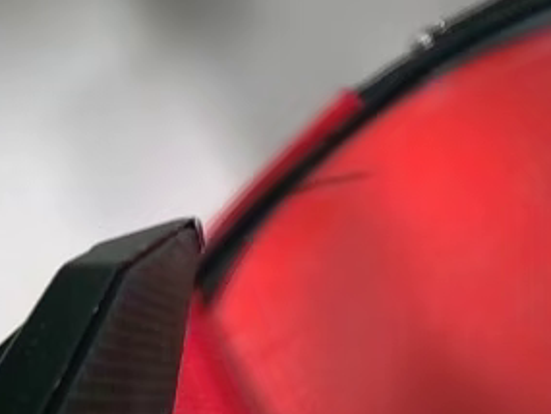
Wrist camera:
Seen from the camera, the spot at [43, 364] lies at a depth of 70 millimeters.
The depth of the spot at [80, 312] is 75 millimeters.
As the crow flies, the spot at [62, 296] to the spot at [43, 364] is 10 millimeters.
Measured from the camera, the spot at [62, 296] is 78 millimeters away.
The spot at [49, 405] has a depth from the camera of 66 millimeters.
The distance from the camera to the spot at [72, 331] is 73 millimeters.
